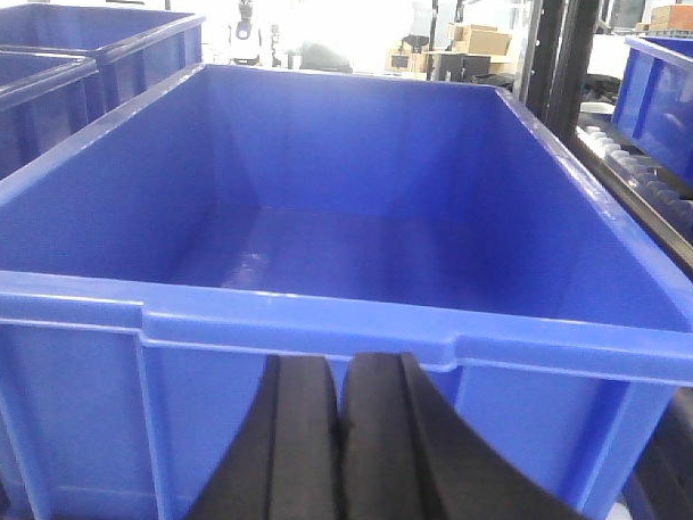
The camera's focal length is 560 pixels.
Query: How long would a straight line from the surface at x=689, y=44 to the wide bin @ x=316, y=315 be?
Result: I'd say 1.084 meters.
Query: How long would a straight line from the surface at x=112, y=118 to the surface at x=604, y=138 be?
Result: I'd say 0.919 meters.
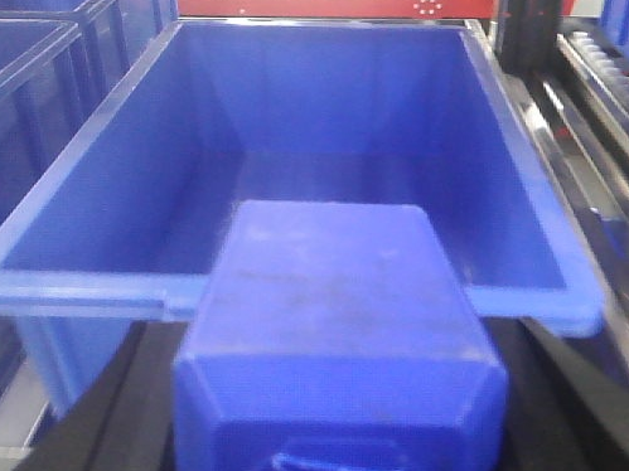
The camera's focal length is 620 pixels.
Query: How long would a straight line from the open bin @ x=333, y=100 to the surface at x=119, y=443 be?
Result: I'd say 0.714 meters.
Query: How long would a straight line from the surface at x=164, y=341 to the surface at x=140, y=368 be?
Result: I'd say 0.006 meters.
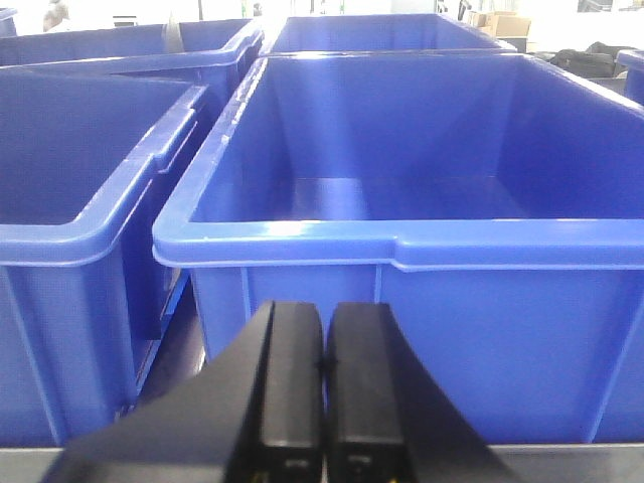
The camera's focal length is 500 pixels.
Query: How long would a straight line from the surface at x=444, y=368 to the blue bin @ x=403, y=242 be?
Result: I'd say 0.093 meters.
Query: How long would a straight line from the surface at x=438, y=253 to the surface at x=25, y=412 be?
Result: I'd say 0.262 meters.
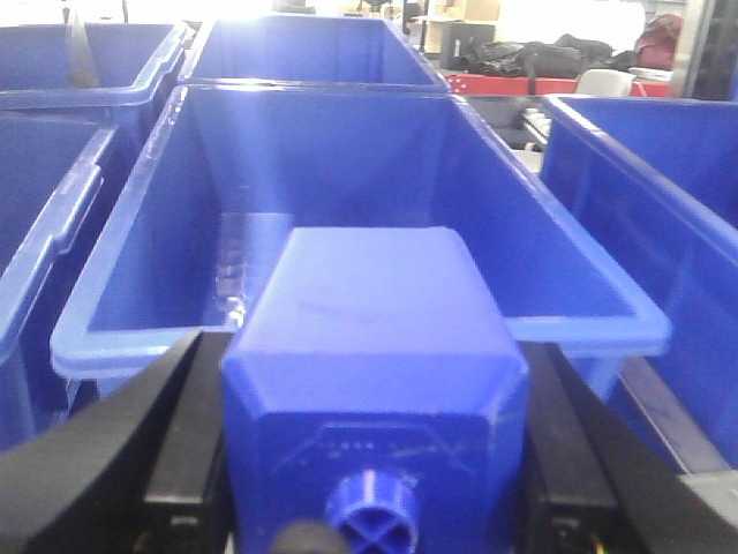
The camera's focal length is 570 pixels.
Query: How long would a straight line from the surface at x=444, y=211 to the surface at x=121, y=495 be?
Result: I'd say 0.664 meters.
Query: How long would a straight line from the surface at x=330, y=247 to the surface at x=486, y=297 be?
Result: I'd say 0.033 meters.
